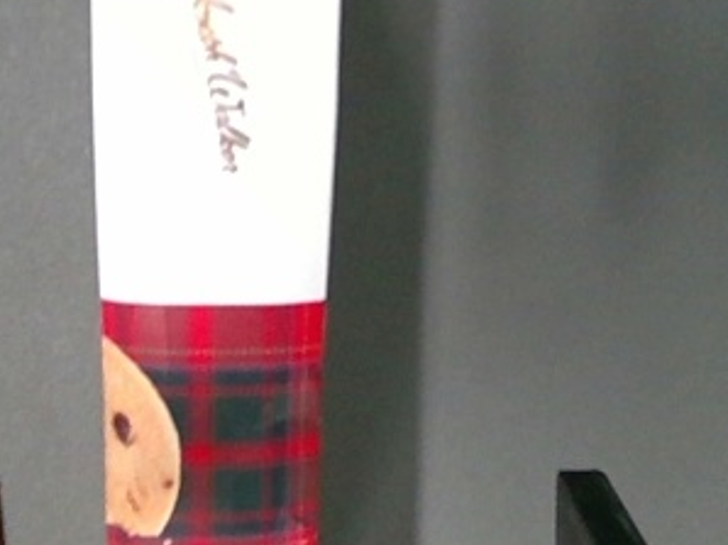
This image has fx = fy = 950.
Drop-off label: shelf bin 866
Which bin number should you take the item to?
The item should go to shelf bin 866.
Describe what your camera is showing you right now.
A narrow package stands upright on the left, white at the top with handwriting-style lettering and red and green tartan with a cookie picture below. The surroundings are plain grey, with a darker band just right of the package. A dark, pointed piece, probably part of my gripper, pokes in at the bottom right.
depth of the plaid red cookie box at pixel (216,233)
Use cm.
Approximately 14.7 centimeters.
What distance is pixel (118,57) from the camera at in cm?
That's 14.2 centimeters.
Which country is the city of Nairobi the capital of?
Nairobi is the capital of Kenya.
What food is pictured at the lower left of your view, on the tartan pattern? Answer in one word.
Cookie
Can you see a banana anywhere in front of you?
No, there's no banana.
